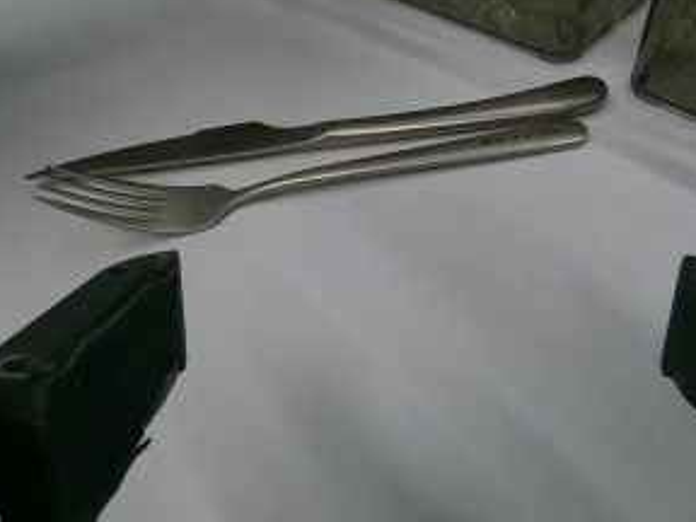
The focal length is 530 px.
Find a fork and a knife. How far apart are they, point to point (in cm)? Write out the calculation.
Fork: at (153, 209), depth ≈ 19.7 cm
Knife: at (571, 97), depth ≈ 19.6 cm
Offset across the image ≈ 16.2 cm
Depth offset = 19.7 - 19.6 = 0.1 cm
Distance = sqrt(offset across the image^2 + depth offset^2) = sqrt(16.2^2 + 0.1^2) = 16.2 cm
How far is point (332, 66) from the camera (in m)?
0.24
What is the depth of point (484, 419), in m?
0.13
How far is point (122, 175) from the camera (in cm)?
21.3
